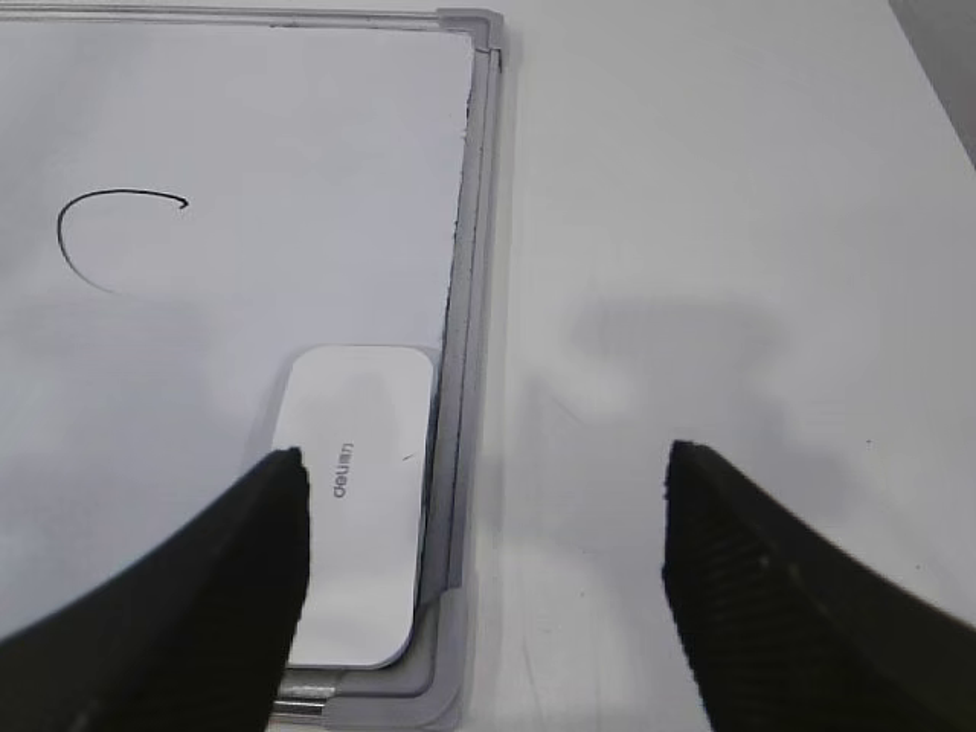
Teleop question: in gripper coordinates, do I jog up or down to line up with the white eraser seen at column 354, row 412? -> Go down.
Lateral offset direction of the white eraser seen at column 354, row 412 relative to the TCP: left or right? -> Pretty sure it's left.
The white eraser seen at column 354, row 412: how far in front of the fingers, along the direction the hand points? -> I'd say 16.6 cm.
